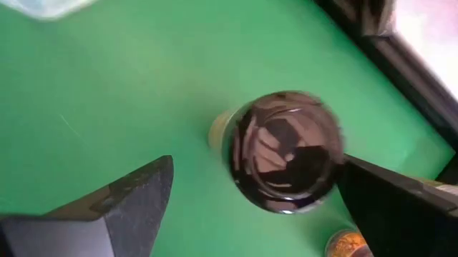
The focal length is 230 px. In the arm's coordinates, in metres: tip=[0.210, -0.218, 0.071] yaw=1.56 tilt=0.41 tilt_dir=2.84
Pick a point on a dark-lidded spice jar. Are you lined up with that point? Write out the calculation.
Dark-lidded spice jar: pixel (284, 151)
Going straight down, the gripper lands at: (250, 167)
Error right in the picture ≈ 0.006 m
Error up in the picture ≈ 0.009 m
Picture right, in the arm's axes = (cos(yaw), sin(yaw)) = (cos(1.56), sin(1.56)) = (0.011, 1.000)
Picture up, in the arm's axes = (-sin(yaw), cos(yaw)) = (-1.000, 0.011)
Move = error right × picture right + error up × picture up = 0.006 × (0.011, 1.000) + 0.009 × (-1.000, 0.011) = (-0.009, 0.006) m
Target = tip + move = (0.210, -0.218) + (-0.009, 0.006) = (0.201, -0.212) m
Length of the move = √((-0.009)² + 0.006²) = 0.011 m
Lined up (within 0.02 m)? 0.011 < 0.02, so yes
